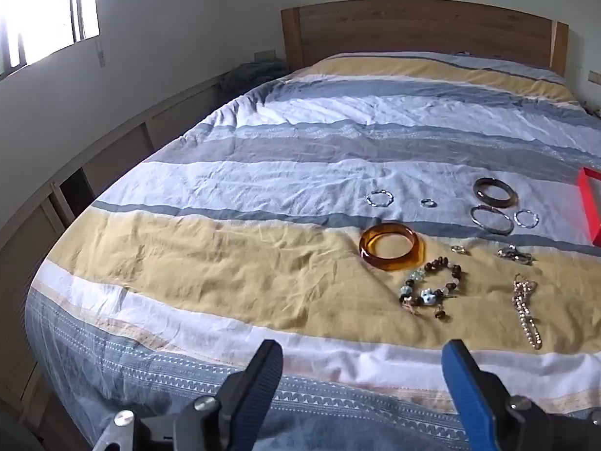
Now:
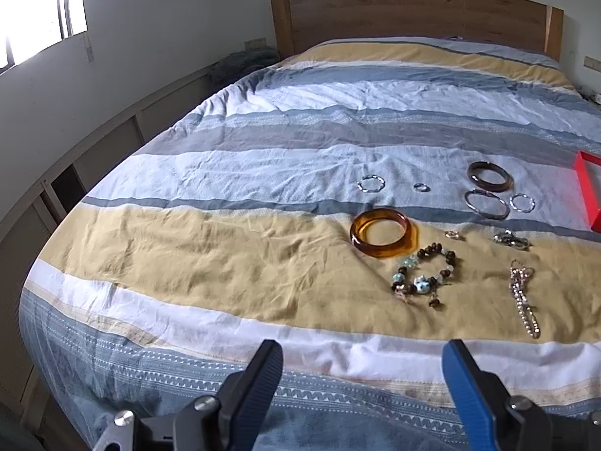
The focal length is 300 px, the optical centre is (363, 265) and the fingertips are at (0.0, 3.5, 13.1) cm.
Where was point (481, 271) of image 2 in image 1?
[485, 284]
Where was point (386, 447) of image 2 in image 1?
out of view
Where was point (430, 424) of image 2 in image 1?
[435, 430]
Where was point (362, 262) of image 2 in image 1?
[371, 274]
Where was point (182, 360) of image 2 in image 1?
[193, 364]
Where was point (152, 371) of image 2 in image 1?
[162, 374]
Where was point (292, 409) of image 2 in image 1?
[302, 414]
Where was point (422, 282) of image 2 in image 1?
[429, 295]
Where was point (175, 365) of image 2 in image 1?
[186, 369]
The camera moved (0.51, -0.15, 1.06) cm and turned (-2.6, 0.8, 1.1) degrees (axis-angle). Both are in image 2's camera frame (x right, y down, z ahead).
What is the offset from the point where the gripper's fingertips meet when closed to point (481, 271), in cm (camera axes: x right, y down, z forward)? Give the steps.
Match in image 1: (485, 284)
Lens distortion: small
Without the rotation = (485, 284) rotated by (2.6, -0.8, -1.1) degrees = (480, 268)
Parallax in y = 268 − 271 = -3 px, too small to triangulate
Depth by eye ≈ 31.0 cm
Right of the camera ≈ 12.9 cm
Down from the camera ≈ 0.6 cm
From the fingertips = (right, down, depth) − fingertips = (12.9, 0.6, 31.0) − (0.0, 3.5, 13.1) = (12.9, -2.9, 17.9) cm
Between the fingers? no
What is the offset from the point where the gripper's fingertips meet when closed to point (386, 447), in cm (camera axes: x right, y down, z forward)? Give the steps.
Match in image 1: out of view, so can't triangulate
Depth by eye ≈ 17.3 cm
Right of the camera ≈ 1.6 cm
Down from the camera ≈ 12.2 cm
From the fingertips = (right, down, depth) − fingertips = (1.6, 12.2, 17.3) − (0.0, 3.5, 13.1) = (1.6, 8.7, 4.2) cm
Between the fingers? no
